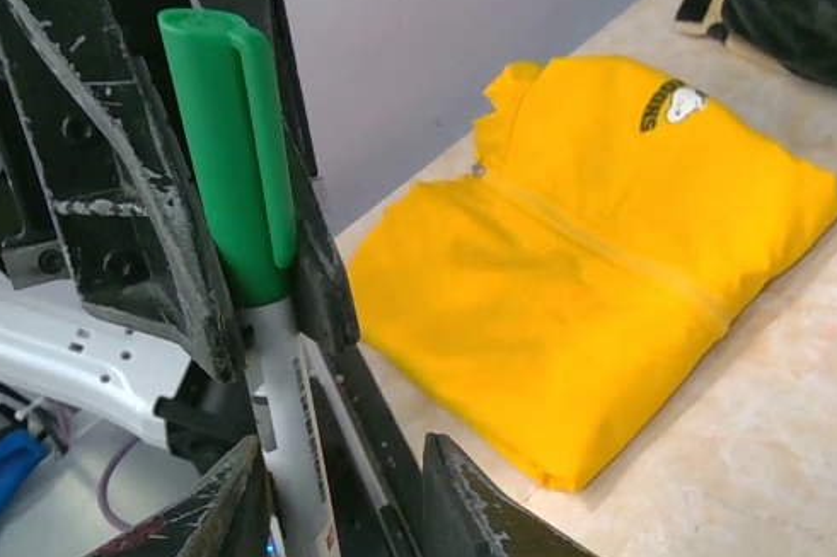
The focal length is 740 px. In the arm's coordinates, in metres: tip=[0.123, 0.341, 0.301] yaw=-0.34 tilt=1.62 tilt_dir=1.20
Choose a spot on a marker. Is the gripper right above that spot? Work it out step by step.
Marker: pixel (220, 51)
Going straight down, the gripper lands at: (349, 448)
Error right in the image: about 0.027 m (measured in the arm's xy plane; from this camera angle, the point appears left of the landing spot)
Error up in the image: about 0.005 m
Image right, in the arm's axes = (cos(yaw), sin(yaw)) = (cos(-0.34), sin(-0.34)) = (0.943, -0.333)
Image up, in the arm's axes = (-sin(yaw), cos(yaw)) = (0.333, 0.943)
Move = error right * image right + error up * image up = 0.027 * (0.943, -0.333) + 0.005 * (0.333, 0.943) = (0.027, -0.004) m
Goal = tip + move = (0.123, 0.341) + (0.027, -0.004) = (0.150, 0.337) m
Length of the move = sqrt(0.027^2 + (-0.004)^2) = 0.027 m
Lined up (within 0.02 m)? 0.027 >= 0.02, so no
